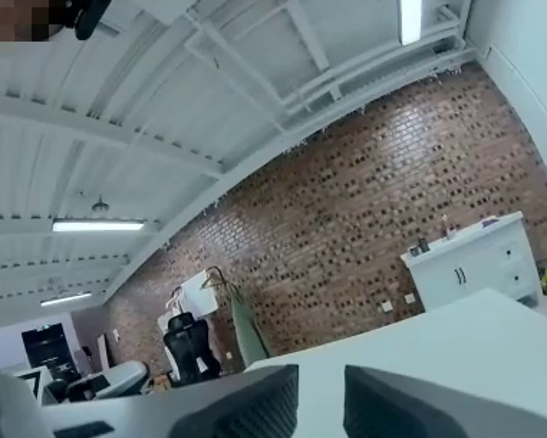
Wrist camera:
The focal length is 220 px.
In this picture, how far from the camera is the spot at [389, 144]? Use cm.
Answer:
198.1 cm.
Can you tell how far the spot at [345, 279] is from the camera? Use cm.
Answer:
About 206.2 cm from the camera.
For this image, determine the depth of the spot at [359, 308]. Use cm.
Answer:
It's roughly 195.0 cm from the lens.
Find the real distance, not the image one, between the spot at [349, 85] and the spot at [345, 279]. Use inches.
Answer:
roughly 84.4 in
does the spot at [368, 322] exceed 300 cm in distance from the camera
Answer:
no
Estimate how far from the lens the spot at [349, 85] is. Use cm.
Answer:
222.5 cm.
